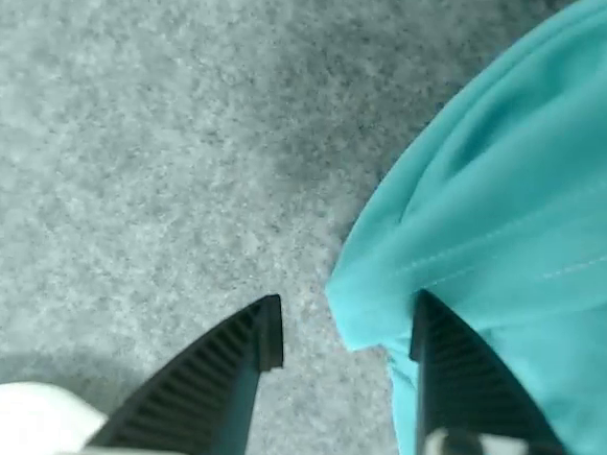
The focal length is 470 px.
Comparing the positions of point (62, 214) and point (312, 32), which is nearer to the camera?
point (312, 32)

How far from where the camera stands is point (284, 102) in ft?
0.489

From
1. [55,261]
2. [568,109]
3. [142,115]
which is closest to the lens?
[568,109]

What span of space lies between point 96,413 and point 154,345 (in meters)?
0.037

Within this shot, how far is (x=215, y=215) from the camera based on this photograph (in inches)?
6.49

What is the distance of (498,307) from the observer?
0.122 m

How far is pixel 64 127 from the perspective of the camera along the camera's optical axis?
0.175 m

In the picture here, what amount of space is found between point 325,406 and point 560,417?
2.99 inches

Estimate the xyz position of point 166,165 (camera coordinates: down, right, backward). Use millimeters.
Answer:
(-22, -47, -165)

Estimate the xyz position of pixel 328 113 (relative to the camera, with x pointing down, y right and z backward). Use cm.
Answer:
(-3.5, 0.8, -14.6)

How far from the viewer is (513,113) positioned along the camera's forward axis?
0.113m

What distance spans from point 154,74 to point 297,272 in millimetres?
82

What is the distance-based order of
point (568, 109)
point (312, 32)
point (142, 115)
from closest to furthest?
point (568, 109)
point (312, 32)
point (142, 115)

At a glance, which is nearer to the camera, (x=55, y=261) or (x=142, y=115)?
(x=142, y=115)

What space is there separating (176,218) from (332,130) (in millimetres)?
64

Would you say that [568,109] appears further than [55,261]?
No

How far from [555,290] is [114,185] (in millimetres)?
145

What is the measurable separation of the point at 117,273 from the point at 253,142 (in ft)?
0.247

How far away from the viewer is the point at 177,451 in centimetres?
8.0

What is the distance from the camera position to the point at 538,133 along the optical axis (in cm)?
10.8

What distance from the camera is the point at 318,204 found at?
155 millimetres

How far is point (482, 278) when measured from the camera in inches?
4.81

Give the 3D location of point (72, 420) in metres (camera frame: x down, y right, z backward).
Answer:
(0.073, -0.088, -0.181)
